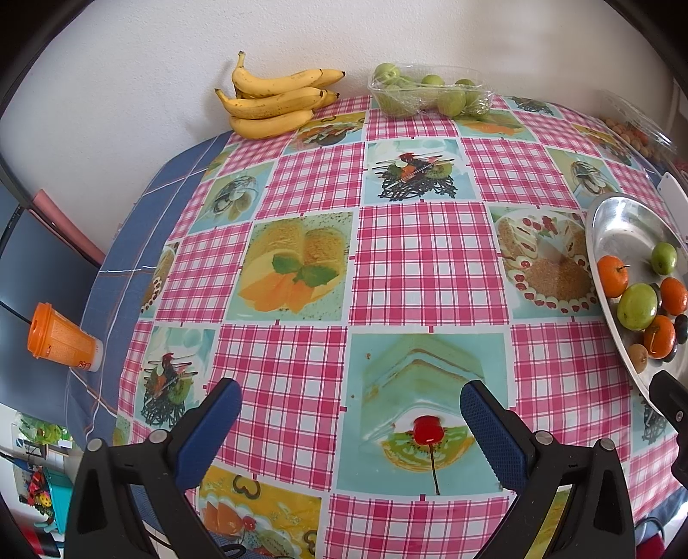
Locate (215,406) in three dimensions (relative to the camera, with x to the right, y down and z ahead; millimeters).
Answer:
(-48, 37, 81)

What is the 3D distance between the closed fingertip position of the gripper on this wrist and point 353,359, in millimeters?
56

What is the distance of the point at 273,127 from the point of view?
35.8 centimetres

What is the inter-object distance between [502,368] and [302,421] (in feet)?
0.479

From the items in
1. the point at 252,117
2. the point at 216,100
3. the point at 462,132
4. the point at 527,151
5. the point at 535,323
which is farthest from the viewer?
the point at 216,100

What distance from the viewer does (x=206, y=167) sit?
1.313 ft

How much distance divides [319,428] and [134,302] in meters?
0.322

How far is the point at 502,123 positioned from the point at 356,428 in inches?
16.72

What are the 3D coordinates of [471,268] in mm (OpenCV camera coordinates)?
(99, -28, 196)

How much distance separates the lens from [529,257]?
18.6cm

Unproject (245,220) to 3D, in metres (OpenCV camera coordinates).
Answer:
(-0.121, -0.096, 0.283)

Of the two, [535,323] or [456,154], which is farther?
[456,154]

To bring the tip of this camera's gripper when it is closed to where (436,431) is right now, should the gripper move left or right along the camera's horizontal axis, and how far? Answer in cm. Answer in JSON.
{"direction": "right", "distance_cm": 5.7}

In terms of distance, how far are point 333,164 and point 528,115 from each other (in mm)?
347

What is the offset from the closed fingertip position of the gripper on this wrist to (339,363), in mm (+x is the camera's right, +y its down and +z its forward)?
(-6, 9, 57)

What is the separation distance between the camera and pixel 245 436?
17.7cm

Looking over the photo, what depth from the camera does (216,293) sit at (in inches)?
9.78

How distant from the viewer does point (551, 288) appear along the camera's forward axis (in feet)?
0.555

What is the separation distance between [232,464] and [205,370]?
0.291 ft

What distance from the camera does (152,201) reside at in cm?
42.3

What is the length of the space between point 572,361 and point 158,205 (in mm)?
650

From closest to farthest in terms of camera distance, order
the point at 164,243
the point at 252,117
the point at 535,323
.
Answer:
the point at 535,323, the point at 164,243, the point at 252,117

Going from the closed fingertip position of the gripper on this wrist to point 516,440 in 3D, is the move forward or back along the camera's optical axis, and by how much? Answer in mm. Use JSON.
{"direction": "back", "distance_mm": 70}

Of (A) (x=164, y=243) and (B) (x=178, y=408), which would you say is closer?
(B) (x=178, y=408)

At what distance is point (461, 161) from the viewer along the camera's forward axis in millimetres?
249

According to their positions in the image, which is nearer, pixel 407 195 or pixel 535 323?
pixel 535 323

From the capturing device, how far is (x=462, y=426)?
148 millimetres
